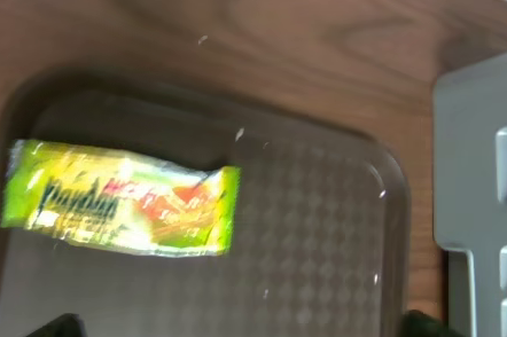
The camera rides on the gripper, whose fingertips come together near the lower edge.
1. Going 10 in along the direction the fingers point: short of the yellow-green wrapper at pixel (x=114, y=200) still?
No
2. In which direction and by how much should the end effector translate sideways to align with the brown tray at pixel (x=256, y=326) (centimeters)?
1.3 cm to the right, approximately.
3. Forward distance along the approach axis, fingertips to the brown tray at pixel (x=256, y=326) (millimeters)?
127 mm or so.
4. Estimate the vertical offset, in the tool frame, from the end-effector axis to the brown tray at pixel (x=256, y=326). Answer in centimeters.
The up/down move of the end effector in its own frame that lines it up with the brown tray at pixel (x=256, y=326) is 12.4 cm down.
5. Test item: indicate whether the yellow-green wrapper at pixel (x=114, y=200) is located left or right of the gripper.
Left, I think.
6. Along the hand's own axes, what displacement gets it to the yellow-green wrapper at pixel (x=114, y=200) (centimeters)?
It's 7.3 cm to the left, 2.5 cm down and 12.7 cm forward in the gripper's frame.
